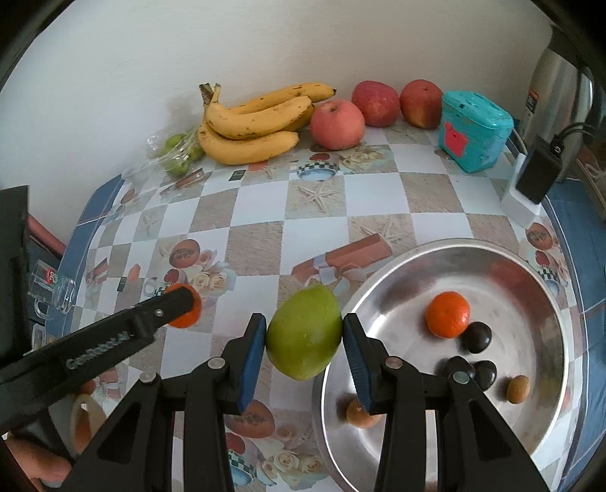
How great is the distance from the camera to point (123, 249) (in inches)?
12.08

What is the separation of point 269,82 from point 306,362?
0.42 m

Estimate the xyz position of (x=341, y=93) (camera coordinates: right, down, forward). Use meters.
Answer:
(0.067, -0.287, 0.321)

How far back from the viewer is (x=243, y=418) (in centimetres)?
16.7

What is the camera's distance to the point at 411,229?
0.21 m

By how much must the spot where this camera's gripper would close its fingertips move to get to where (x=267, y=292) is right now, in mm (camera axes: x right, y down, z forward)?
(-34, -6, 88)

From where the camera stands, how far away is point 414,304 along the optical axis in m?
0.18

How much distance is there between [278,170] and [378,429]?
30.5 cm

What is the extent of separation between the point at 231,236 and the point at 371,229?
15.3 cm

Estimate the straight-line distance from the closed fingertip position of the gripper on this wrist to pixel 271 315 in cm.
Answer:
8.3

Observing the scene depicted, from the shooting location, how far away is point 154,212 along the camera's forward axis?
12.61 inches

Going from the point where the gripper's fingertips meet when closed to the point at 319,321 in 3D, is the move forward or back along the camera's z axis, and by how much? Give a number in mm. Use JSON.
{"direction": "back", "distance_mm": 20}

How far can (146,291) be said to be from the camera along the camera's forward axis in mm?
257

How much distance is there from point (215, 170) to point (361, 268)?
0.896ft

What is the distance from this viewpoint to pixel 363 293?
0.532 ft

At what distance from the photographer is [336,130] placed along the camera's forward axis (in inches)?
9.74

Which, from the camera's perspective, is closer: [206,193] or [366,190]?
[366,190]

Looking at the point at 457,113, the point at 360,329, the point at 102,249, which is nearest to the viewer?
the point at 360,329

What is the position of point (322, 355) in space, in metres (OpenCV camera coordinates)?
(0.010, 0.047, 0.107)

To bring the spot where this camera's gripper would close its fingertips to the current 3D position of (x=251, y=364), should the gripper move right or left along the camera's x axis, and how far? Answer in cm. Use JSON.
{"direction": "left", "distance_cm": 2.1}

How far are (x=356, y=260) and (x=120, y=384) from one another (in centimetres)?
33.2

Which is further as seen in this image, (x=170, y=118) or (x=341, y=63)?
(x=170, y=118)

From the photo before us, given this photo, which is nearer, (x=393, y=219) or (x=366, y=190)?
(x=393, y=219)

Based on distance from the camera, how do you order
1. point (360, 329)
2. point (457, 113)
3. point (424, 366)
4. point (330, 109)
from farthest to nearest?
point (330, 109) → point (457, 113) → point (424, 366) → point (360, 329)

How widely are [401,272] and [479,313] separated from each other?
0.294 ft

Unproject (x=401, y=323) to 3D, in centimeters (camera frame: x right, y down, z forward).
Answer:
(8.2, 5.2, 17.4)

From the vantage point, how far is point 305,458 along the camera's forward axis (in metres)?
0.14
